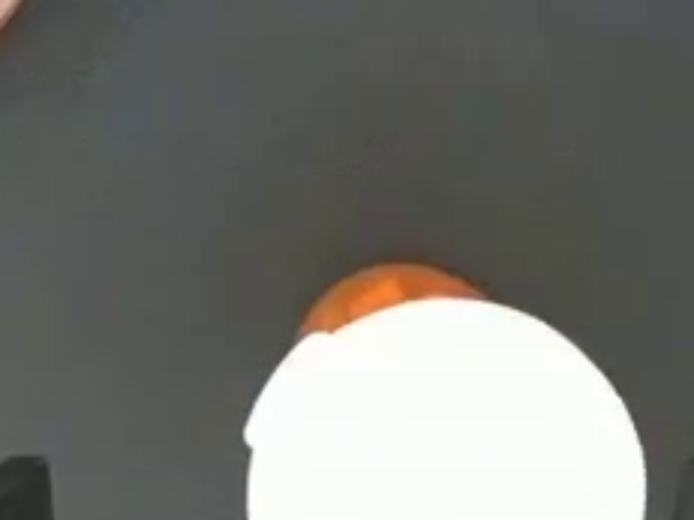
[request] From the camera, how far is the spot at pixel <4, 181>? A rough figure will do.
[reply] roughly 0.16 m
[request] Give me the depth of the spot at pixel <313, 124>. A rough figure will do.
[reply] roughly 0.16 m
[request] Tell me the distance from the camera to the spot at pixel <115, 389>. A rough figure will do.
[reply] roughly 0.17 m
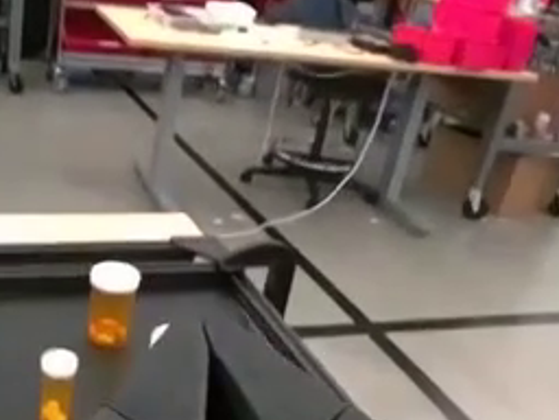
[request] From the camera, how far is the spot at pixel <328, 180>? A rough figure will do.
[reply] roughly 3.76 m
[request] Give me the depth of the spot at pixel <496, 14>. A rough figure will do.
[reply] roughly 3.10 m
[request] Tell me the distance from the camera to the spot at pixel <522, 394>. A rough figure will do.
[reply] roughly 2.38 m
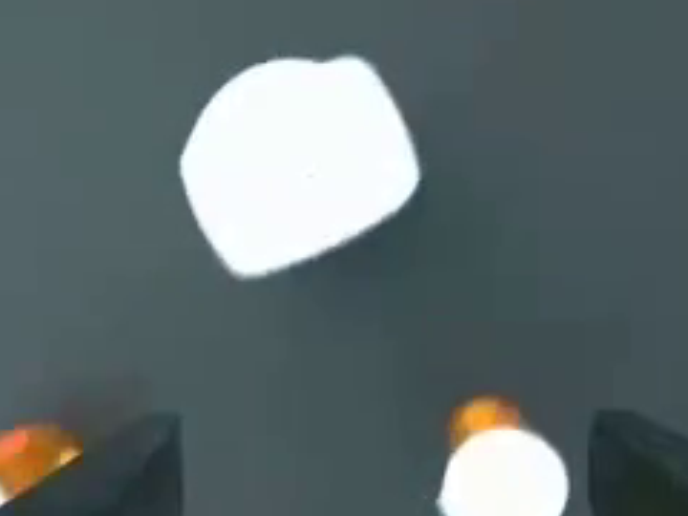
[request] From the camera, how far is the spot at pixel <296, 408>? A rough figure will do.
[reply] roughly 0.28 m
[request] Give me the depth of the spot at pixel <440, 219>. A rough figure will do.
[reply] roughly 0.27 m
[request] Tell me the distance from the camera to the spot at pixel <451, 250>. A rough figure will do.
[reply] roughly 0.27 m
